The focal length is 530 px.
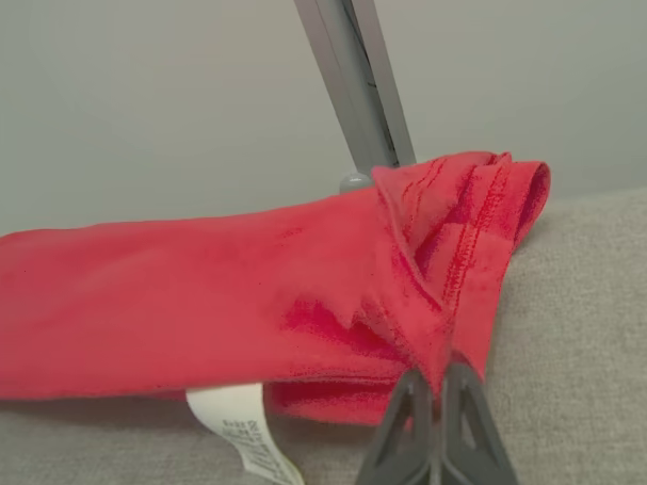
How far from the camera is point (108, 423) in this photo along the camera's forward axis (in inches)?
7.65

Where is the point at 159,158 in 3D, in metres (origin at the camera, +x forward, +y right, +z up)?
(0.633, -0.173, 0.087)

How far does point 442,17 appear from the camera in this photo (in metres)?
0.465

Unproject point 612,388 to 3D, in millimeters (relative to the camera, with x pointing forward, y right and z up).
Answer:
(124, 76, -38)

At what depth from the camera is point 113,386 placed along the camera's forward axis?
161 millimetres

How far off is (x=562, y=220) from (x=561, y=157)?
1.076ft

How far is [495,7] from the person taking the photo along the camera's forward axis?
447 mm

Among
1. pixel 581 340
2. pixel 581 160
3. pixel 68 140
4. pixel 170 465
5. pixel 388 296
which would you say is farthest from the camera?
pixel 68 140

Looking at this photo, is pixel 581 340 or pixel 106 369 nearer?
pixel 581 340

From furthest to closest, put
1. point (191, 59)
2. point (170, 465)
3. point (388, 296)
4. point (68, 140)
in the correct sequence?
point (68, 140) → point (191, 59) → point (170, 465) → point (388, 296)

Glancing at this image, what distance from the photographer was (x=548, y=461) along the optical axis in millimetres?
113

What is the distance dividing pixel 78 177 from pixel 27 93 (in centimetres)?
9.7

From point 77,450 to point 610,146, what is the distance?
488 mm

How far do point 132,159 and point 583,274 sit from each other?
567 mm

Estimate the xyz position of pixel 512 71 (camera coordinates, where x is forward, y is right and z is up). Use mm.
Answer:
(471, 167, 152)

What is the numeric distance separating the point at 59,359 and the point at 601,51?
45.6cm

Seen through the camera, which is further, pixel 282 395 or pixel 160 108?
pixel 160 108

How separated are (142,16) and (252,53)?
0.101m

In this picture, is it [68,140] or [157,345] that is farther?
[68,140]

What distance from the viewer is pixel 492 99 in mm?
489

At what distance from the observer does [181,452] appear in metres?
0.166

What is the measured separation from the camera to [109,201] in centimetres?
69.1

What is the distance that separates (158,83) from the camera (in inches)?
22.82
